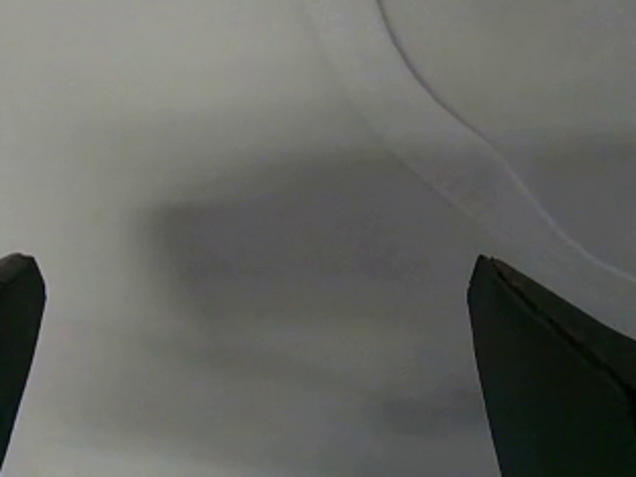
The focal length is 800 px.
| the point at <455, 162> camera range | 16.6 cm. |
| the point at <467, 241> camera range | 17.2 cm. |
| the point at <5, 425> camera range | 13.3 cm. |
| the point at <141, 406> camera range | 20.4 cm. |
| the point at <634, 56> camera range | 15.2 cm. |
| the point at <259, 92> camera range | 16.6 cm. |
